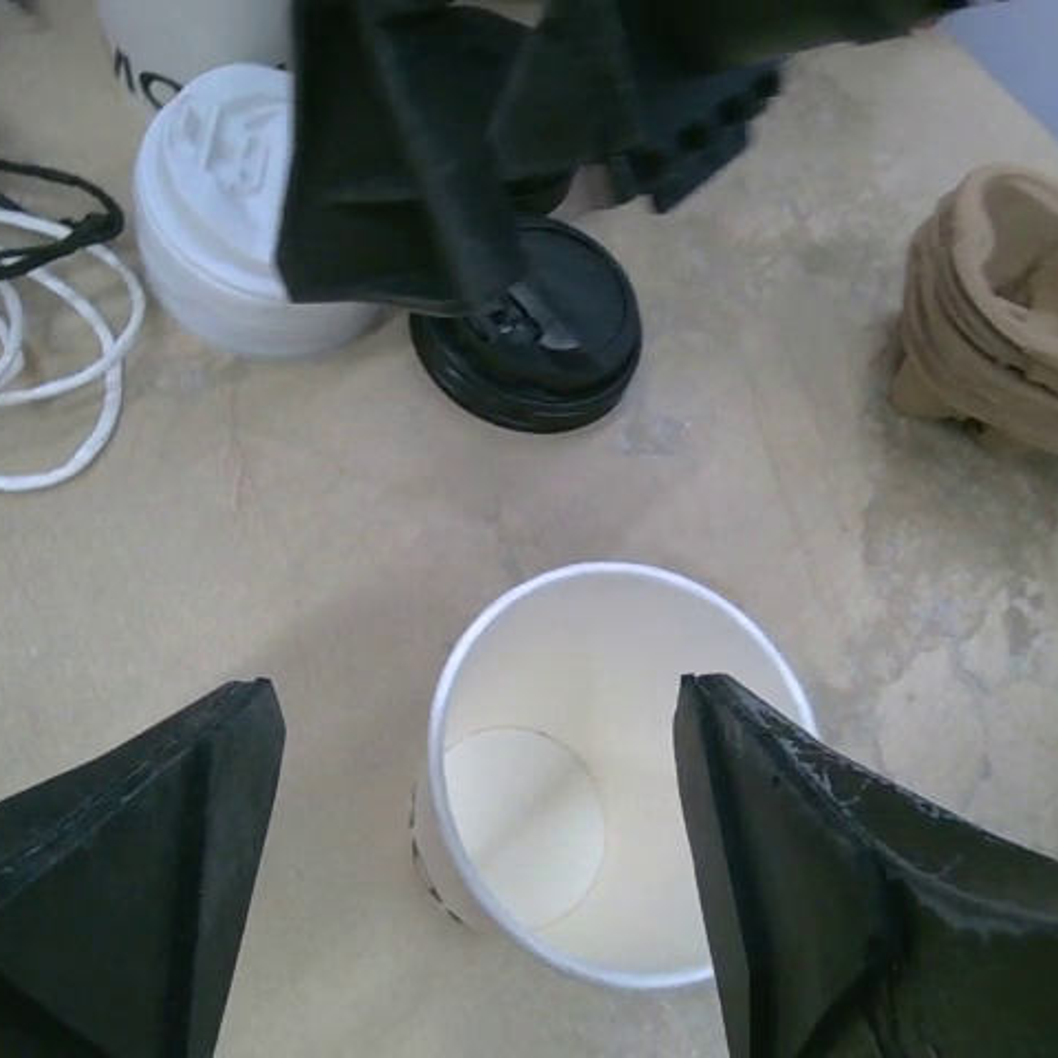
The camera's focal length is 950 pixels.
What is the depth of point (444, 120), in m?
0.169
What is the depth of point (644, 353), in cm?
38.6
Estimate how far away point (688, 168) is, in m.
0.204
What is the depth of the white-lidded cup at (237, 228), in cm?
29.9
